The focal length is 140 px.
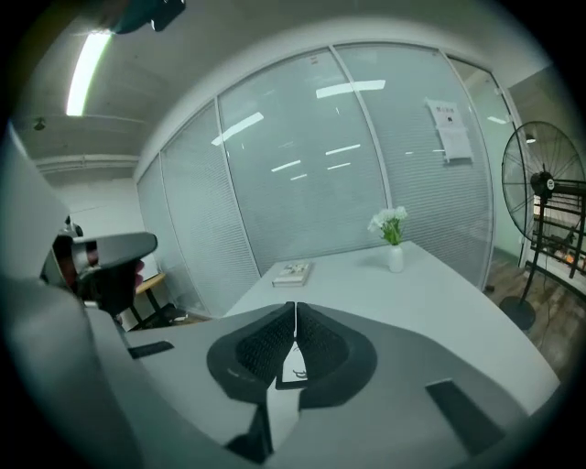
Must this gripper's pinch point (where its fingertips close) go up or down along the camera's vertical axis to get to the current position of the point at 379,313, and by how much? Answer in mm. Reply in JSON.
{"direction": "down", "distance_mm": 193}

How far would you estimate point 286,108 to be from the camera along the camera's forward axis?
789mm

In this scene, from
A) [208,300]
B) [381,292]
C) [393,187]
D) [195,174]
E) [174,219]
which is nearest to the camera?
[381,292]

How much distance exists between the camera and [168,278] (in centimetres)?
177.0

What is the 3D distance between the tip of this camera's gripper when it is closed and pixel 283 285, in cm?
61.8

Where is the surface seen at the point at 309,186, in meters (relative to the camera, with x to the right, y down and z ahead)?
(0.104, -0.326, 0.895)

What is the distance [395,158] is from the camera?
707mm

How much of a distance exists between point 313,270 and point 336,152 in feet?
2.483

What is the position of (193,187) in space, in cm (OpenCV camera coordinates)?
(-99.7, -47.2, 115.3)

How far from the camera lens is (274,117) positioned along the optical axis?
827mm

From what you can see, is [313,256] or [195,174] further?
[195,174]

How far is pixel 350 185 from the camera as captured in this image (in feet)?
2.709

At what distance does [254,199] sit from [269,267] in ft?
1.856

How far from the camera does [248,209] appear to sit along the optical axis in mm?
1056

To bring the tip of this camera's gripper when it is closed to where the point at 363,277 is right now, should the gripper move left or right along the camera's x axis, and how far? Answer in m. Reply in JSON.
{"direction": "right", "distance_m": 0.319}

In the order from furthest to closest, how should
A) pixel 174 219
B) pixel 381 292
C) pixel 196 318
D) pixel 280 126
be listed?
pixel 196 318
pixel 174 219
pixel 280 126
pixel 381 292

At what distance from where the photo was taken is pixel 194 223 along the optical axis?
1.255m

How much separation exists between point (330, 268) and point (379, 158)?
2.472 ft

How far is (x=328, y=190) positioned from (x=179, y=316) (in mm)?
2830

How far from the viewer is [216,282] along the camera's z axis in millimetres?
1378

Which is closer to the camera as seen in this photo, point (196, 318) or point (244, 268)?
point (244, 268)

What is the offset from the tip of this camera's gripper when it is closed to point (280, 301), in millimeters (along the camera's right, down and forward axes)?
(-53, 238, 458)

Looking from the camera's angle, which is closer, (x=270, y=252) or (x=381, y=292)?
(x=381, y=292)

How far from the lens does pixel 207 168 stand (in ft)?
3.478

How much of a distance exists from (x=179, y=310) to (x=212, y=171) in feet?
8.069

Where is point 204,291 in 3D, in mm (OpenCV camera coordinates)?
(-1135, 720, 1499)

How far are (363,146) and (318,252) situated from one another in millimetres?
784
